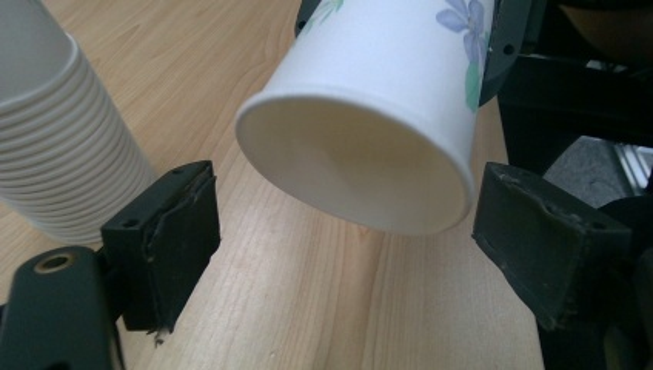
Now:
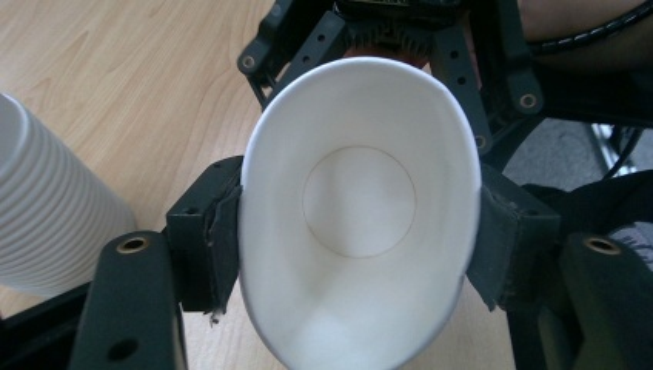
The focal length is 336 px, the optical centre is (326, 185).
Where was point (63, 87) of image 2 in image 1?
[110, 66]
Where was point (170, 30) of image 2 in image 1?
[212, 28]
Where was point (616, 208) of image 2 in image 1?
out of view
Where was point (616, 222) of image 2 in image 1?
out of view
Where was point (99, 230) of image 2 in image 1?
[123, 176]
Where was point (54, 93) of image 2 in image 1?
[101, 71]
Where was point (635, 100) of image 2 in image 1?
out of view
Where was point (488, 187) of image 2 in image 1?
on the gripper
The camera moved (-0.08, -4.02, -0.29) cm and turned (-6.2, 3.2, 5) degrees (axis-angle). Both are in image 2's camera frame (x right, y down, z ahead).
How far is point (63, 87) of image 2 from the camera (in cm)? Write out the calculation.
In image 1: (110, 66)
Lens distortion: small
Corrected for the turn = (110, 66) rotated by (6.2, -3.2, -5) degrees = (60, 40)
Parallax in y = 40 - 87 = -47 px
Pixels from centre = 40 - 185 = -145 px
Depth = (focal length * move down - pixels from centre * move ahead) / parallax = (336 * (-4.02) - (-145) * (-0.29)) / (-47) = (-1350.72 - 42.05) / (-47) = -1392.77 / (-47) = 29.6 cm
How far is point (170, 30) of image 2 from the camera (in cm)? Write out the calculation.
In image 1: (212, 28)
Lens distortion: small
Corrected for the turn = (212, 28) rotated by (6.2, -3.2, -5) degrees = (167, -11)
Parallax in y = -11 - 30 = -41 px
Pixels from centre = -11 - 185 = -196 px
Depth = (focal length * move down - pixels from centre * move ahead) / parallax = (336 * (-4.02) - (-196) * (-0.29)) / (-41) = (-1350.72 - 56.84) / (-41) = -1407.56 / (-41) = 34.3 cm
